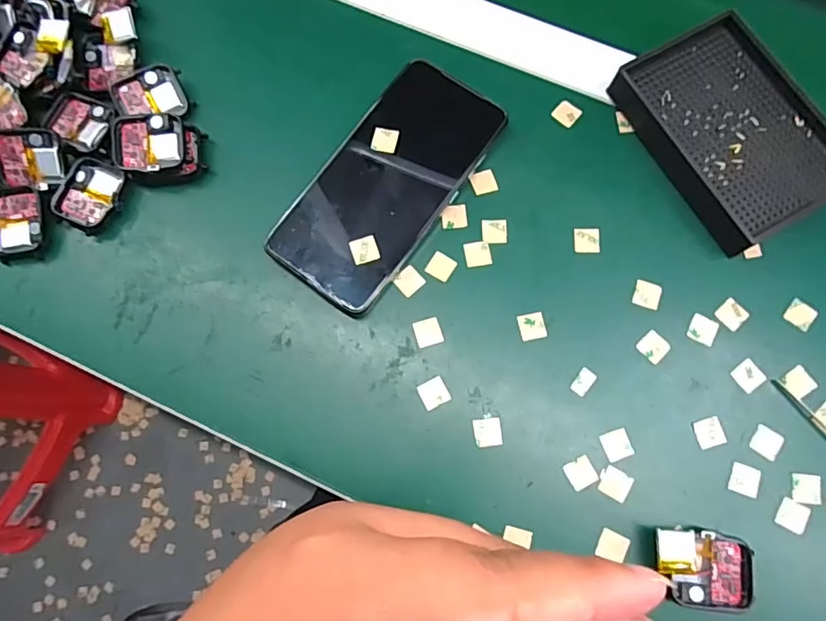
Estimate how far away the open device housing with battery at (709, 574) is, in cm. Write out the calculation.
Edges: (655, 566), (753, 566)
Actual size across the view ≈ 5.2 cm
Size in pixels = 753 - 655 = 98 px
Focal length ≈ 530 px
Distance = focal length * actual size / size in pixels = 530 * 5.2 / 98 = 28.1 cm
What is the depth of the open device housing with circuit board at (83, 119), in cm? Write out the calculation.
Edges: (51, 108), (106, 135)
Actual size across the view ≈ 4.0 cm
Size in pixels = sqrt((106 - 51)^2 + (135 - 108)^2) = 61 px
Distance = focal length * actual size / size in pixels = 530 * 4.0 / 61 = 34.8 cm
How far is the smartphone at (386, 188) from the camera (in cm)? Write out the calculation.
Edges: (467, 86), (310, 287)
Actual size across the view ≈ 16.2 cm
Size in pixels = sqrt((467 - 310)^2 + (287 - 86)^2) = 255 px
Distance = focal length * actual size / size in pixels = 530 * 16.2 / 255 = 33.7 cm
